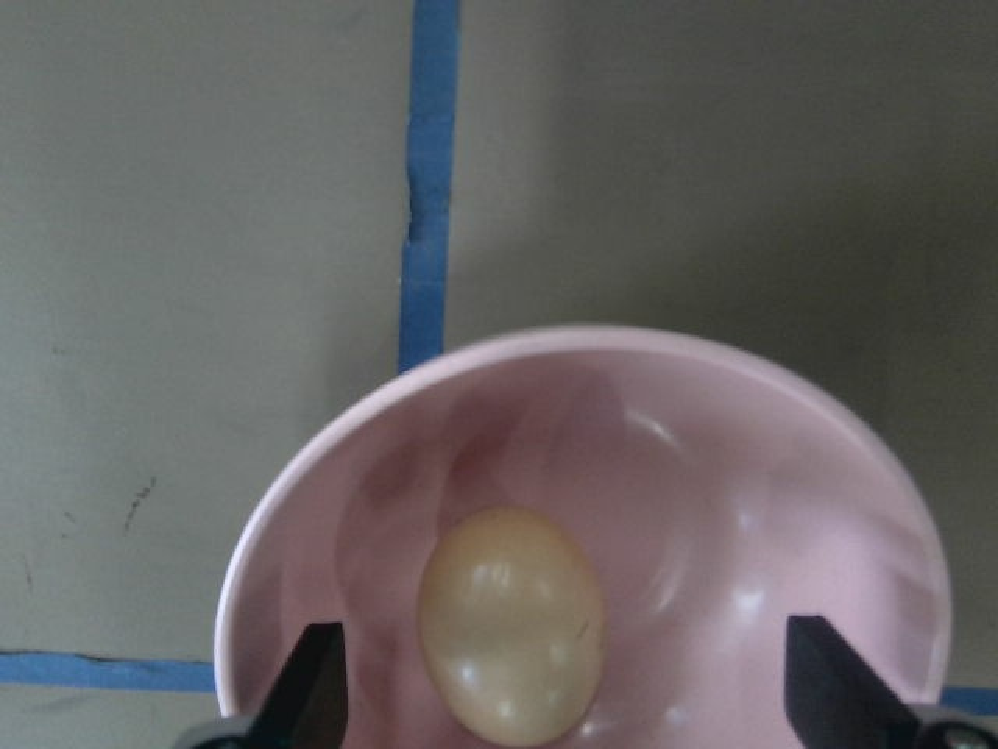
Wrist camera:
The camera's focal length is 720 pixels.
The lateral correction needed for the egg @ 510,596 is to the left.
